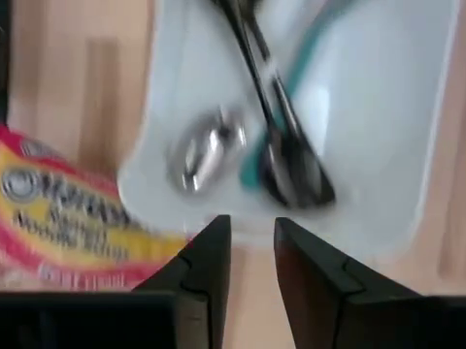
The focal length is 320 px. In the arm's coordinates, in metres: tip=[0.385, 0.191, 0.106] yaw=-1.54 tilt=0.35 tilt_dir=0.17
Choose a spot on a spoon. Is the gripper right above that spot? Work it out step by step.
Spoon: pixel (294, 178)
Spot straight below the gripper: (247, 198)
Gap right in the picture: about 0.032 m
Gap up in the picture: about 0.014 m
Picture right, in the arm's axes = (cos(yaw), sin(yaw)) = (cos(-1.54), sin(-1.54)) = (0.031, -1.000)
Picture up, in the arm's axes = (-sin(yaw), cos(yaw)) = (1.000, 0.031)
Move = gap right * picture right + gap up * picture up = 0.032 * (0.031, -1.000) + 0.014 * (1.000, 0.031) = (0.015, -0.032) m
Goal = tip + move = (0.385, 0.191) + (0.015, -0.032) = (0.400, 0.159) m
Distance to move = sqrt(0.015^2 + (-0.032)^2) = 0.035 m
Lined up (within 0.02 m)? 0.035 >= 0.02, so no
